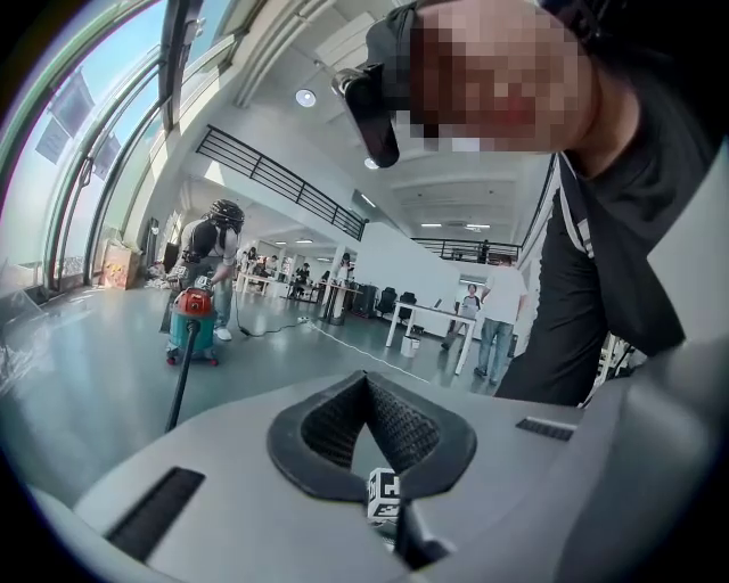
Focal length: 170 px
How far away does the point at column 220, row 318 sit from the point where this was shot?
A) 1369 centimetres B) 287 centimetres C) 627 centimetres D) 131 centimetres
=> D)
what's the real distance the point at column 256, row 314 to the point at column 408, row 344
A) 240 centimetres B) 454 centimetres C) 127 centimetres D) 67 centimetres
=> A)
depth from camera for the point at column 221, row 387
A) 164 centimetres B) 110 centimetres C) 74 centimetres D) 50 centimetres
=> C)
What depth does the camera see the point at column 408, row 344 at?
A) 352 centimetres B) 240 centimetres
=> B)
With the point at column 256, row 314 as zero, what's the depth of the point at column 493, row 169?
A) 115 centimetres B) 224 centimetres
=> B)
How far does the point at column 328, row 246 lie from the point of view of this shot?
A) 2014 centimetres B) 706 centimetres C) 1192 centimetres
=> B)
